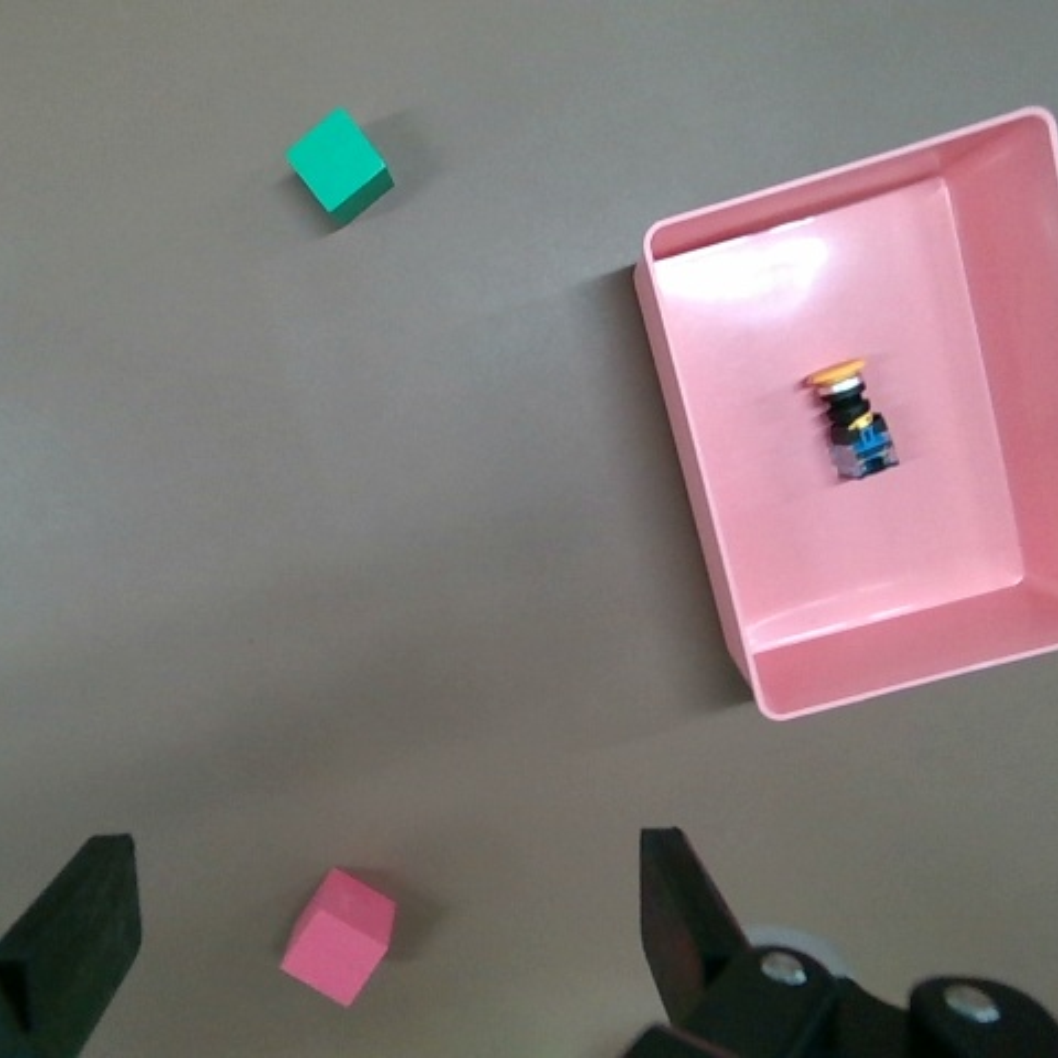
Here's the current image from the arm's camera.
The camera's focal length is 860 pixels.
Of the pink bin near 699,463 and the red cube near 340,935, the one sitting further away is the red cube.
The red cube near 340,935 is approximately 2.6 inches in width.
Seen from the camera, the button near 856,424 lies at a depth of 22.7 inches.
